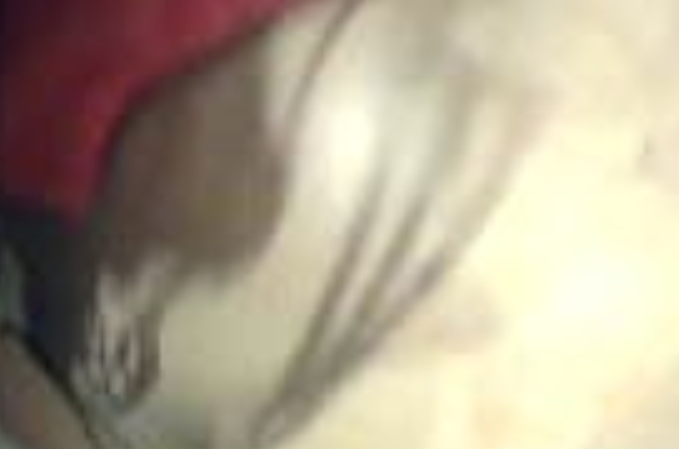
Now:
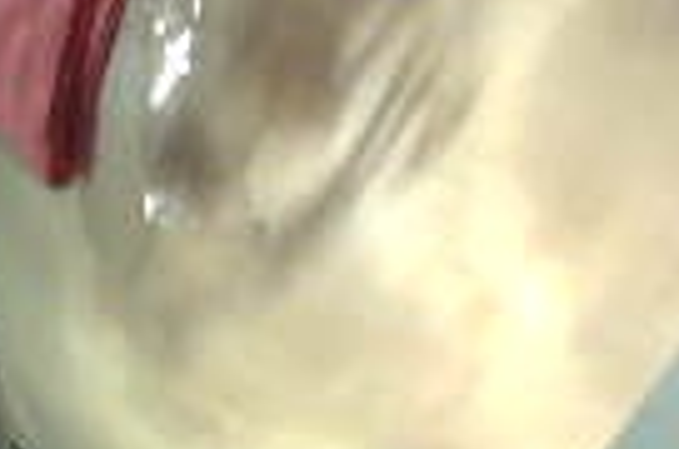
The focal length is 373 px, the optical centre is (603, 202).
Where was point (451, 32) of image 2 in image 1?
out of view
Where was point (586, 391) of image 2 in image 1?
out of view
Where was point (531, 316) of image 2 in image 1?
out of view
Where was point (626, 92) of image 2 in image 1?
out of view
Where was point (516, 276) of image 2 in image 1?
out of view
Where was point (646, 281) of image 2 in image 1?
out of view
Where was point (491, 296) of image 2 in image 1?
out of view
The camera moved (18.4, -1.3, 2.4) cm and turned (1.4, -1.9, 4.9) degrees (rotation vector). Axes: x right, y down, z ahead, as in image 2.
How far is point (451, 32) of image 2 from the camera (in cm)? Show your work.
In image 1: out of view, so can't triangulate
Estimated depth ≈ 12.4 cm
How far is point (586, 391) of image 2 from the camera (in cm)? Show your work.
In image 1: out of view, so can't triangulate
Estimated depth ≈ 22.4 cm
